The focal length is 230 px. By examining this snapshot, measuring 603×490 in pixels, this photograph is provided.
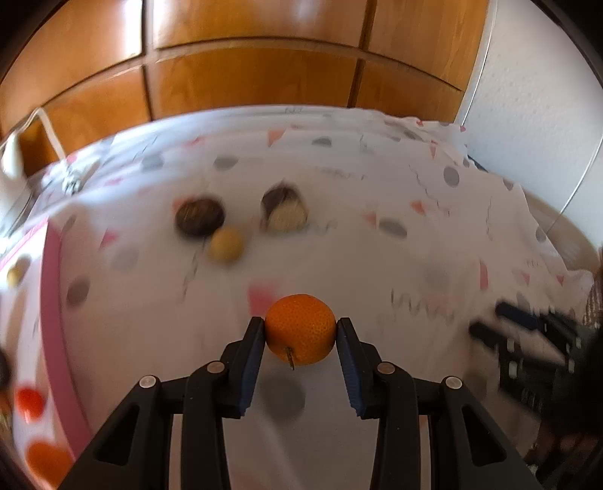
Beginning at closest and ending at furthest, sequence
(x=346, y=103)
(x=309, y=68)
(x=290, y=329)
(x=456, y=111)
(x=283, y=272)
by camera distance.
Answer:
(x=290, y=329) < (x=283, y=272) < (x=309, y=68) < (x=346, y=103) < (x=456, y=111)

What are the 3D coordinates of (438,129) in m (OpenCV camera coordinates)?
(0.310, -0.298, 0.383)

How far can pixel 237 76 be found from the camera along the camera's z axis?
0.286 meters

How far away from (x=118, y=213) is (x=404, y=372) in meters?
0.276

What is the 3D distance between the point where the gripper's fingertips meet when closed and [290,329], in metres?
0.030

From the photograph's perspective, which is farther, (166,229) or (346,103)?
(346,103)

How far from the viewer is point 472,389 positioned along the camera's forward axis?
119mm

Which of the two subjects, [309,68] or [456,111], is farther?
[456,111]

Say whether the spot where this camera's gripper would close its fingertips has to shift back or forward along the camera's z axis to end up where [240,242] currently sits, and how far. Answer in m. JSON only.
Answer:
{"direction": "forward", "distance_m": 0.037}

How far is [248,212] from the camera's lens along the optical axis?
20.8cm

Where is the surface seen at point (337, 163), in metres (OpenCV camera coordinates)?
(0.049, -0.129, 0.281)

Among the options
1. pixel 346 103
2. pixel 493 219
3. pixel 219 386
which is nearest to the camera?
pixel 219 386

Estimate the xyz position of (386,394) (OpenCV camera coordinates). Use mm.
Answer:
(29, 44, 65)

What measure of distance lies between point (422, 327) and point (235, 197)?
205 mm

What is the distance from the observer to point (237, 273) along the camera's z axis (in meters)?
0.167

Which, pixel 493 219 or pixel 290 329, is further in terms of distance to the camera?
pixel 493 219

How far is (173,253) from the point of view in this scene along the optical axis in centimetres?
17.0

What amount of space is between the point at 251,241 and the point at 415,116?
55.5 centimetres

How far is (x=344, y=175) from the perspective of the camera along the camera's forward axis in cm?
26.6

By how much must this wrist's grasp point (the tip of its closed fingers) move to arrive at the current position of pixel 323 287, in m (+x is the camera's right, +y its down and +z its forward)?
(0.017, -0.017, 0.038)

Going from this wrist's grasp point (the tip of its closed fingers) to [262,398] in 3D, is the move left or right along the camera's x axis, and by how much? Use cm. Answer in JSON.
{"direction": "left", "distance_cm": 2.1}

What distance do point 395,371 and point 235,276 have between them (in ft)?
0.414

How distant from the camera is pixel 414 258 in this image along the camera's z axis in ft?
0.646

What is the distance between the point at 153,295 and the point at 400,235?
8.78 inches

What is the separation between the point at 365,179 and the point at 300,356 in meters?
0.236

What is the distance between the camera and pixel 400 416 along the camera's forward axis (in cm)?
5.3

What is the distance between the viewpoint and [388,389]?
66 millimetres
